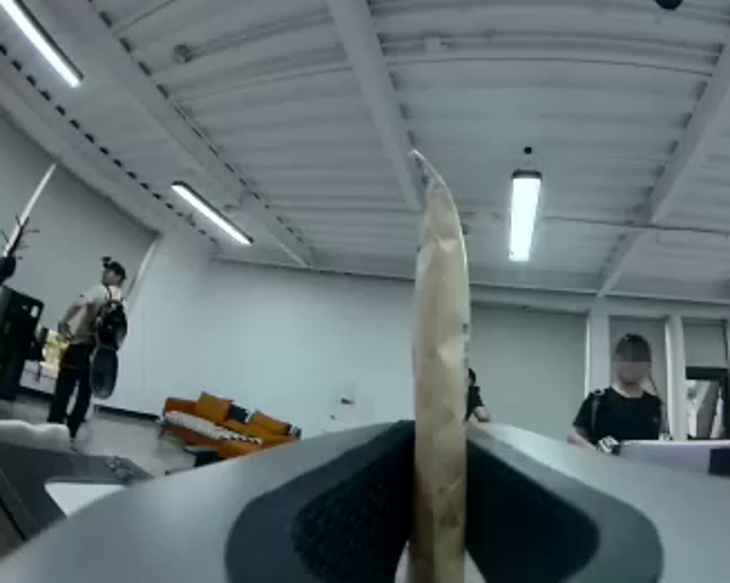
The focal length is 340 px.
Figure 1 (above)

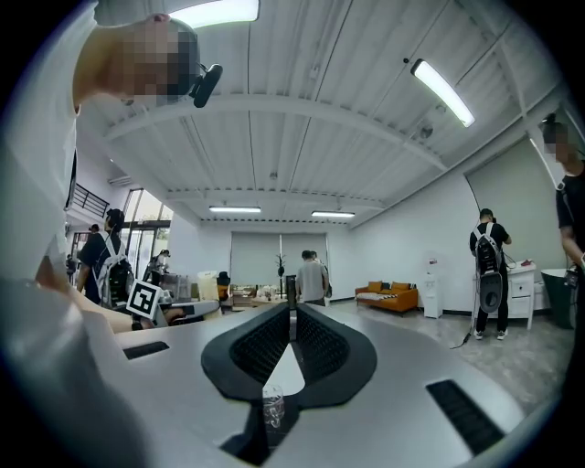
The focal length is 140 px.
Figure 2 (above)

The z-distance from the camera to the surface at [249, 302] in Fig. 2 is 401 centimetres.
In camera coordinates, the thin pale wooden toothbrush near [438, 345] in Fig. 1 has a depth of 10 centimetres.
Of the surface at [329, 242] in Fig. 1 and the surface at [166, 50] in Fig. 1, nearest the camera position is the surface at [166, 50] in Fig. 1.
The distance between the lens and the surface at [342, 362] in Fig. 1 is 418 centimetres.
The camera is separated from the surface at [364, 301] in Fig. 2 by 340 centimetres.
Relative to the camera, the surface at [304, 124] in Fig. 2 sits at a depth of 146 centimetres.
